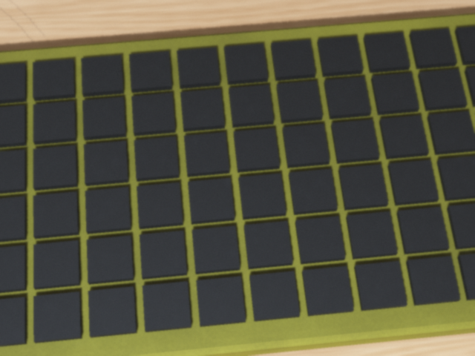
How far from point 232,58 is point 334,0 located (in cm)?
6.2

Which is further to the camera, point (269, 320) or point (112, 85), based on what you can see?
point (112, 85)

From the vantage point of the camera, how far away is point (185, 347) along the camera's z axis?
0.895 feet

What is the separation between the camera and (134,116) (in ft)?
0.996

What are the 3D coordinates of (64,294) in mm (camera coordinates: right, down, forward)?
(-60, 41, 277)

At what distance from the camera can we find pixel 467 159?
0.979 feet

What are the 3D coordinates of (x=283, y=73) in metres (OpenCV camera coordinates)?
(0.018, -0.041, 0.312)

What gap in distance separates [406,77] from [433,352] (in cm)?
10.6

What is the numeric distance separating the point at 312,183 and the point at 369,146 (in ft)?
0.088

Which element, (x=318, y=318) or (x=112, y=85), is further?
(x=112, y=85)

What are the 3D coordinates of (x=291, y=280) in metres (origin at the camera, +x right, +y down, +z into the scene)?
(0.019, 0.036, 0.279)

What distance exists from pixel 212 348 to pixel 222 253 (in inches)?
1.32

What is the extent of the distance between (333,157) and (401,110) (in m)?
0.033

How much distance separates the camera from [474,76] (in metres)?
0.312

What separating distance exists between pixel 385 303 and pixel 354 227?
0.098 ft

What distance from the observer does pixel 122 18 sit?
0.341 meters

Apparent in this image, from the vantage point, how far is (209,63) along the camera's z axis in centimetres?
31.3

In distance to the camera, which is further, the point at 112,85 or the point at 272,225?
the point at 112,85

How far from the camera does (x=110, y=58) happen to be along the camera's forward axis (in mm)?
313

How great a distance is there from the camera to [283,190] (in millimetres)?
296

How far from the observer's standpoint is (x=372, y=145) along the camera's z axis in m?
0.300
